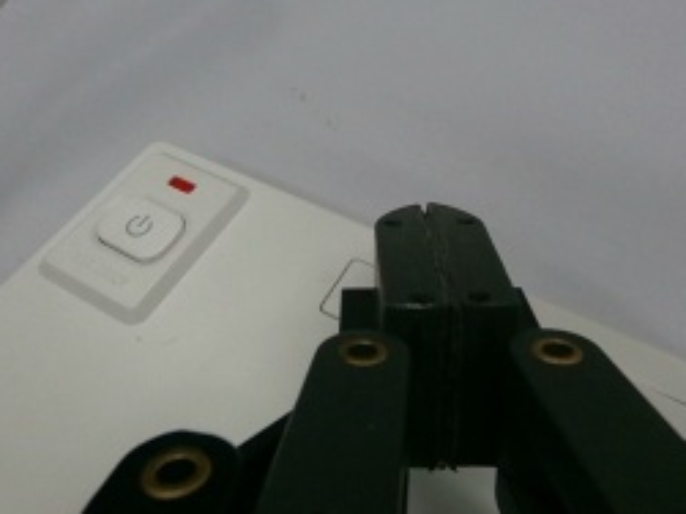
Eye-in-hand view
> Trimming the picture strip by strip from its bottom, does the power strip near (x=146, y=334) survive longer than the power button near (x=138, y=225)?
no
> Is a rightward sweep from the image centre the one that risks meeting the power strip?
no
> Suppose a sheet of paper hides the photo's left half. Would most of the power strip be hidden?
yes
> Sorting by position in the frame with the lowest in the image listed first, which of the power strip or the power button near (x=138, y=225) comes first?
the power strip
